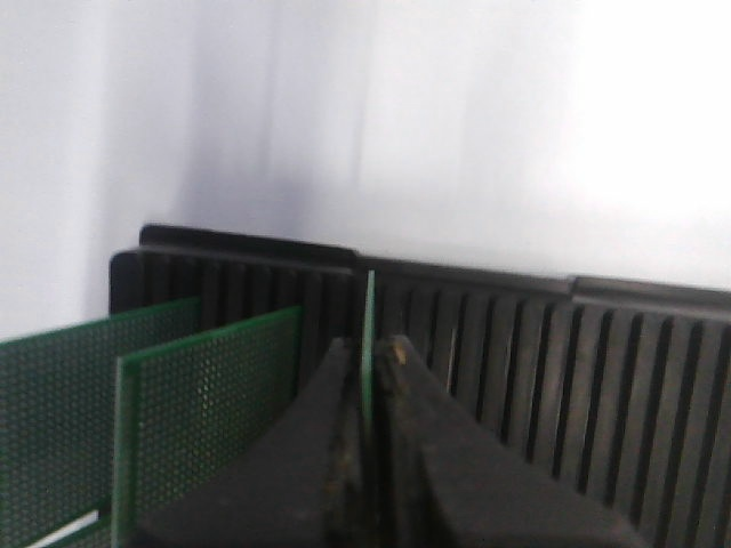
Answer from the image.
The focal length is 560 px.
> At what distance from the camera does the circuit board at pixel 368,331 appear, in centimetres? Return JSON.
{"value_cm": 12}
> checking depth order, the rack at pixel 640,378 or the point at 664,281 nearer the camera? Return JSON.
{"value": "rack at pixel 640,378"}
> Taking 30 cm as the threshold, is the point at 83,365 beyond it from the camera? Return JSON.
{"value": false}
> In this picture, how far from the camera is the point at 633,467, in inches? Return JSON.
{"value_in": 8}
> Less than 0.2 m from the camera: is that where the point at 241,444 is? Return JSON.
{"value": true}
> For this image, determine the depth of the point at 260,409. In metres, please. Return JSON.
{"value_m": 0.18}
